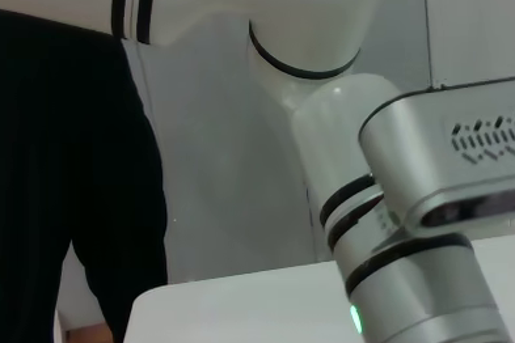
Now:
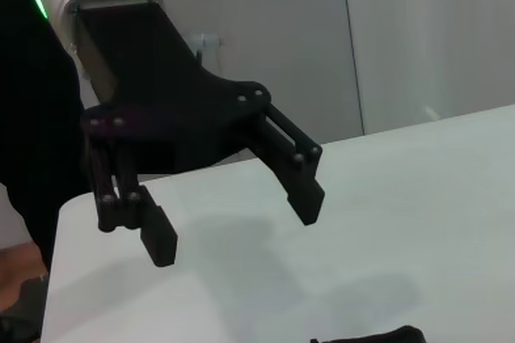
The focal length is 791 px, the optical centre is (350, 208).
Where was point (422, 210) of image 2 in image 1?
[512, 332]
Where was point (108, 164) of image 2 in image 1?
moved
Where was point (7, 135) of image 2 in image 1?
[92, 218]
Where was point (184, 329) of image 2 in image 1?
out of view
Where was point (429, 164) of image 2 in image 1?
out of view
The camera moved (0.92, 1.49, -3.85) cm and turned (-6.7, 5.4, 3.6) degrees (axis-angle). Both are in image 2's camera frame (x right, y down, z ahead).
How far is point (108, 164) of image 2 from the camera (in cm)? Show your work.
Same point in image 1: it moved, so can't triangulate
Depth by eye: about 37.7 cm
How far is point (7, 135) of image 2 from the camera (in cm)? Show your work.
Same point in image 1: (92, 218)
Lens distortion: small
With the camera's turn undone = (92, 218) rotated by (6.7, -5.4, -3.6) degrees = (4, 143)
Disparity in y = 143 - 135 = 8 px, too small to triangulate
Depth by eye: about 130.7 cm
